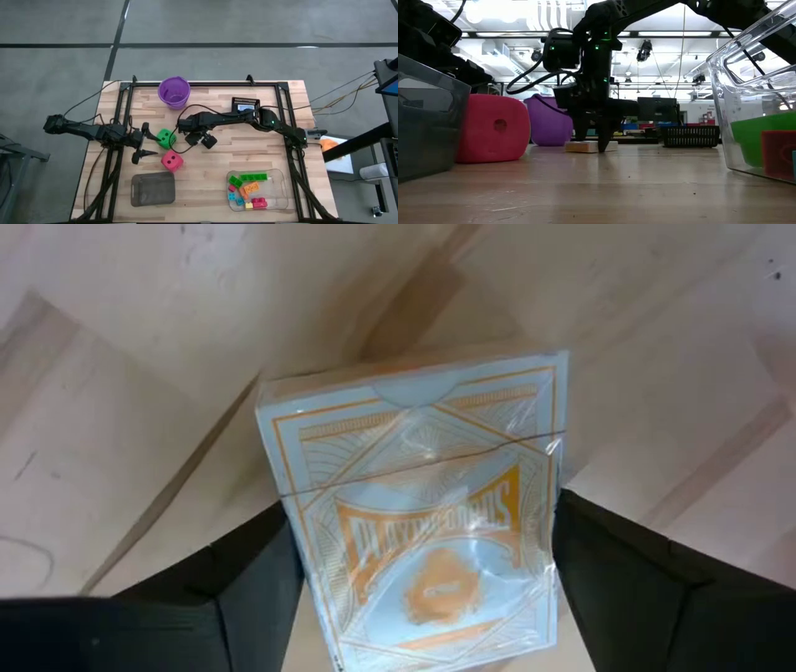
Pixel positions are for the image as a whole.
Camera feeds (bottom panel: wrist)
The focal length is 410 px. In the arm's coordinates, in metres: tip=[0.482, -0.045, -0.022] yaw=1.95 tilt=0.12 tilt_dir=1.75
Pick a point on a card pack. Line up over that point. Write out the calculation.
Card pack: at (416, 504)
Where the gripper would land: (433, 513)
Offset right in the picture: about -0.009 m
Offset up in the picture: about 0.018 m
Picture right, in the arm's axes = (cos(yaw), sin(yaw)) = (cos(1.95), sin(1.95)) = (-0.370, 0.929)
Picture up, in the arm's axes = (-sin(yaw), cos(yaw)) = (-0.929, -0.370)
Move = offset right * picture right + offset up * picture up = -0.009 * (-0.370, 0.929) + 0.018 * (-0.929, -0.370) = (-0.013, -0.015) m
New position = tip + move = (0.482, -0.045) + (-0.013, -0.015) = (0.469, -0.060) m
Length of the move = sqrt((-0.013)^2 + (-0.015)^2) = 0.01985 m
Lined up to begin with (within 0.02 m)? 0.01985 < 0.02, so yes
